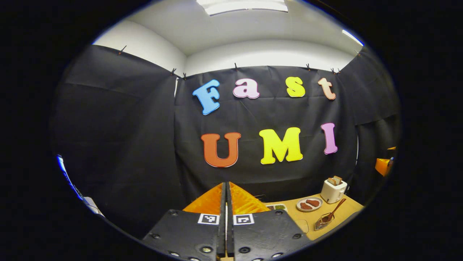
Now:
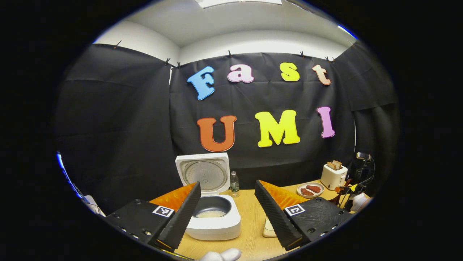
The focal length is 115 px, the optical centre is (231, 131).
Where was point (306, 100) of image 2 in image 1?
[311, 117]
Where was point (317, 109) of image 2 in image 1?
[321, 126]
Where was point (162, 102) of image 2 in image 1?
[167, 114]
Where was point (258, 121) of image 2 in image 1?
[262, 139]
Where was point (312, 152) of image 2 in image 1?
[314, 168]
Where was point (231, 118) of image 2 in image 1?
[235, 135]
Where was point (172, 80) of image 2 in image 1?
[178, 92]
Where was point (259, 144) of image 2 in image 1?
[262, 161]
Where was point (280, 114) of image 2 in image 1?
[284, 131]
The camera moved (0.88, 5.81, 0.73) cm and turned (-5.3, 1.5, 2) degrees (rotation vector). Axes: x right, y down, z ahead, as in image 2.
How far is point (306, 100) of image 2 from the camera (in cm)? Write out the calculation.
In image 1: (311, 117)
Lens distortion: too large to triangulate
Depth by eye ≈ 76.0 cm
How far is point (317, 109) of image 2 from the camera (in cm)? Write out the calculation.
In image 1: (321, 126)
Lens distortion: too large to triangulate
Depth by eye ≈ 73.0 cm
